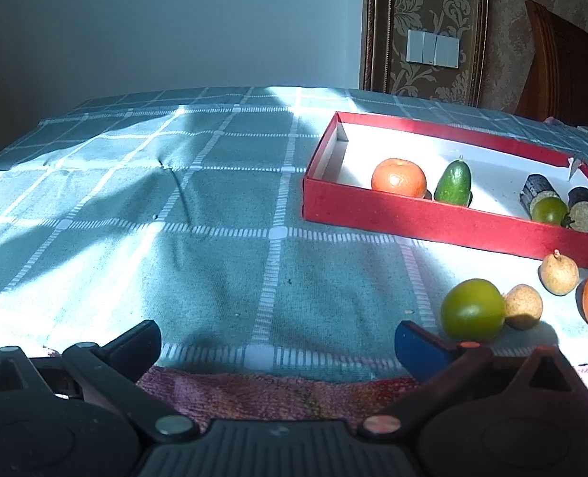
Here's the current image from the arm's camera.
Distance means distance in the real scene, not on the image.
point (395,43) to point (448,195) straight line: 0.695 metres
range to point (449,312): 0.161 metres
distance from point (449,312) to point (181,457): 0.147 metres
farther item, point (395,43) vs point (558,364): point (395,43)
